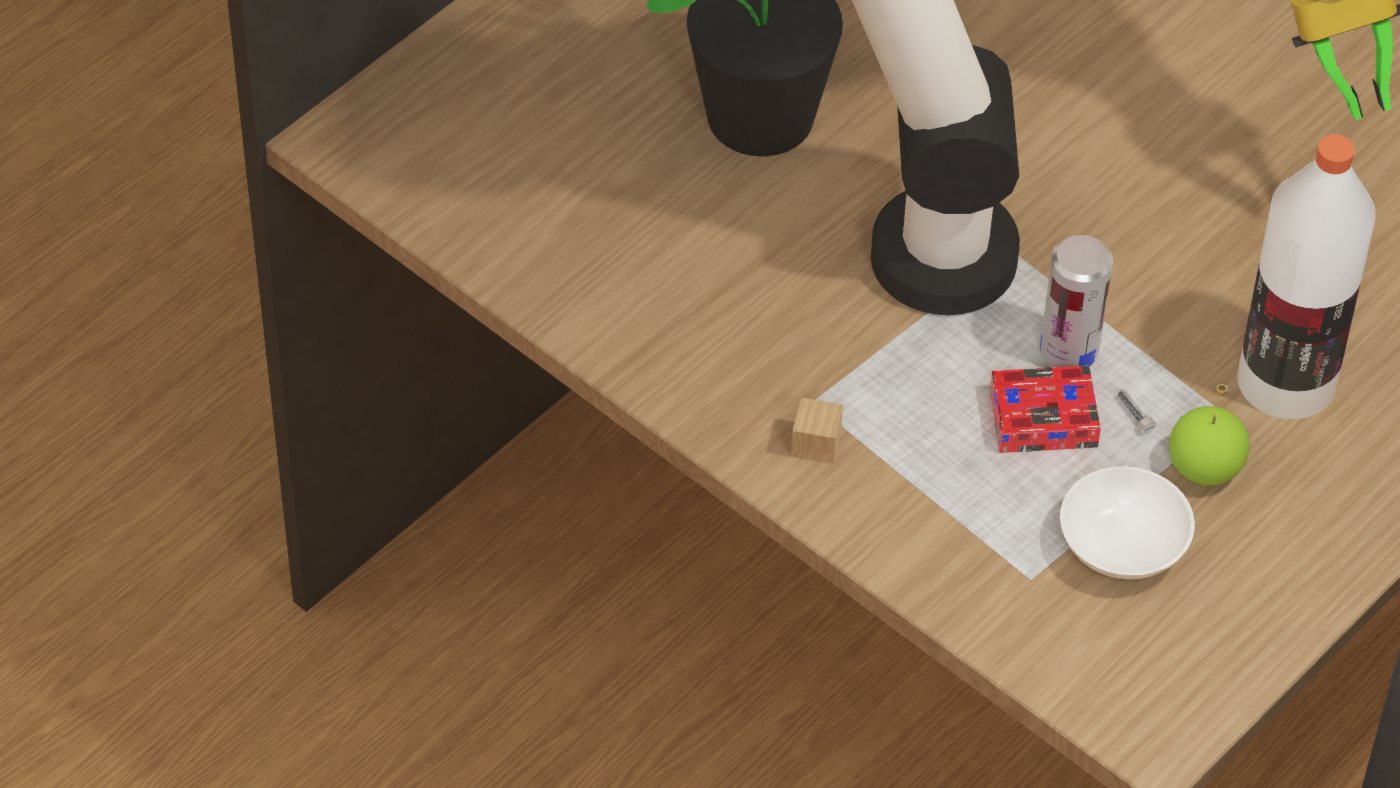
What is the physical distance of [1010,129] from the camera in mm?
3492

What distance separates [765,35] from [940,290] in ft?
0.935

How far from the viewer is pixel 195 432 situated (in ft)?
14.670

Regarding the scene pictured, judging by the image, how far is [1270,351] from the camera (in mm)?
3504

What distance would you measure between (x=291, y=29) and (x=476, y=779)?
91.6 centimetres

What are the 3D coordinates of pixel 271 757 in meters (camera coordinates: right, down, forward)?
(-0.446, 0.378, 4.214)

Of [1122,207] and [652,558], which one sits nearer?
[1122,207]

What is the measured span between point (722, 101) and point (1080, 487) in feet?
1.657

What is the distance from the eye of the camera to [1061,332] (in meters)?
3.547

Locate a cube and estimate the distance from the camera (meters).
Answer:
(817,430), 3.500 meters

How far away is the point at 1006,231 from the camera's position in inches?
143.46

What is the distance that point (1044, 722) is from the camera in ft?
11.048

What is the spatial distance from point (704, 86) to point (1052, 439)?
471mm

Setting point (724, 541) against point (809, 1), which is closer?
point (809, 1)

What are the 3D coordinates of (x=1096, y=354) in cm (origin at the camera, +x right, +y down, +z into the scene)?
(35.1, -3.5, 358.5)

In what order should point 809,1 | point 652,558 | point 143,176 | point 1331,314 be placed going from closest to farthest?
1. point 1331,314
2. point 809,1
3. point 652,558
4. point 143,176

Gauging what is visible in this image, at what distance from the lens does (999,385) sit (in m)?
3.545

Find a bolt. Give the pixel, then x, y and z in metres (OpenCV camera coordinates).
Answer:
[1142, 419], at (0.387, 0.022, 3.542)

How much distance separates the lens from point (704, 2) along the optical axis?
145.04 inches
